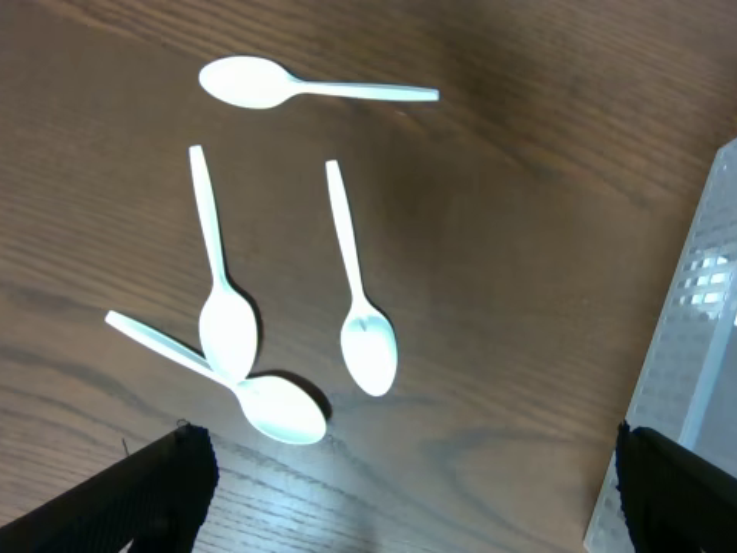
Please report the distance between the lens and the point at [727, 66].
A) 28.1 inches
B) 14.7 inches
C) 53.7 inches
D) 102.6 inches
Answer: B
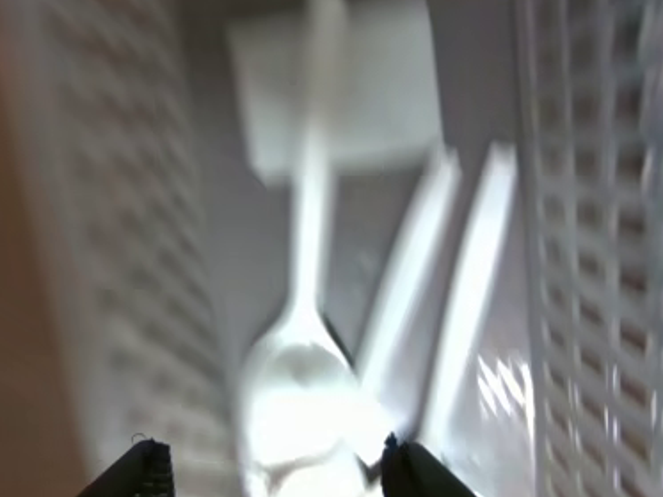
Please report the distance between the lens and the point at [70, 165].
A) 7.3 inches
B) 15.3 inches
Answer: A
